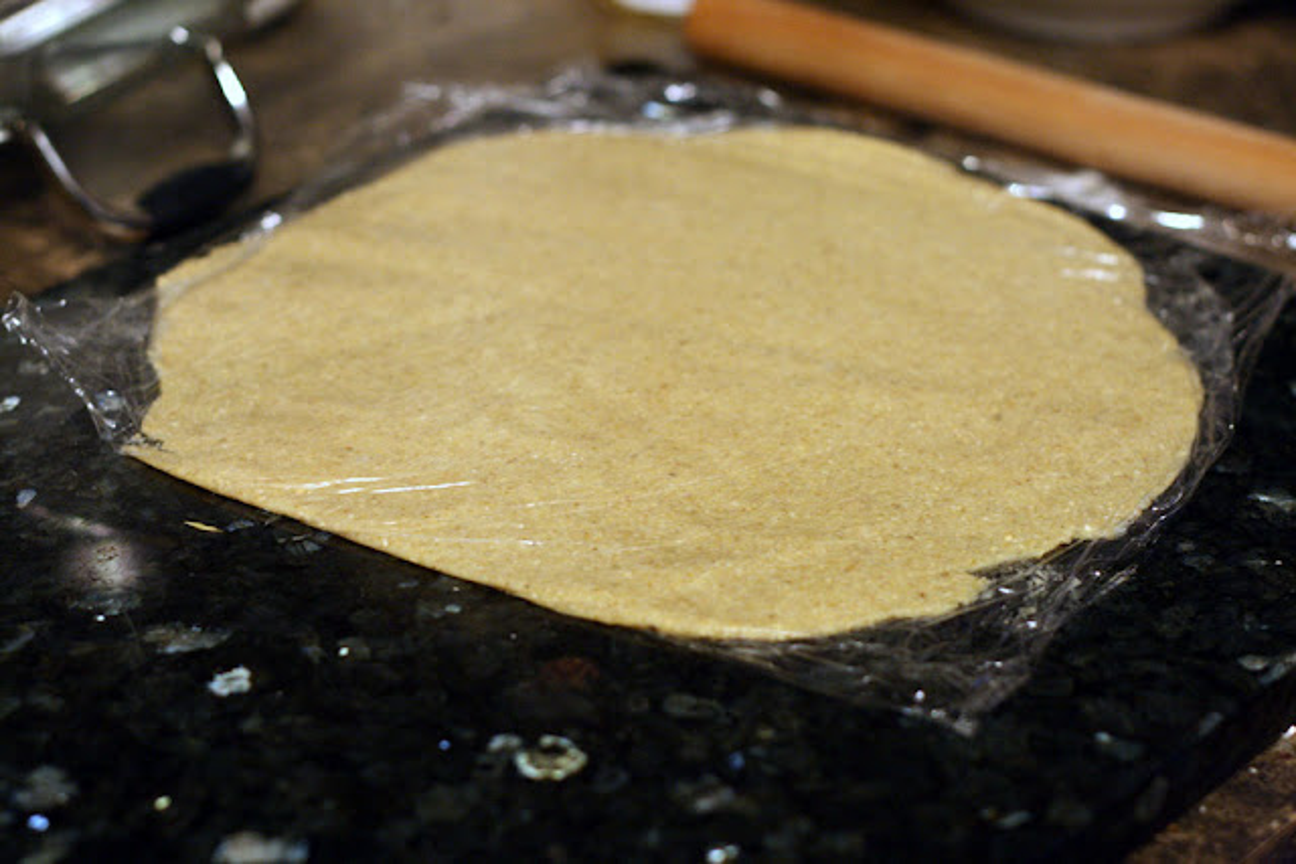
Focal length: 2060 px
Q: Give me a length estimate for the rolled out dough at (685, 379). Tell me briefly.
A: My estimate is 30.3cm.
Q: Camera-to-metal handle at (181, 185) range? Tell me briefly.
A: About 72.6cm.
Q: Could you tell me the width of the metal handle at (181, 185)? Tell me briefly.
A: My estimate is 6.9cm.
Q: Please report the distance between the lens and the rolled out dough at (685, 379). Tell me briefly.
A: The rolled out dough at (685, 379) sits about 60.0cm away.
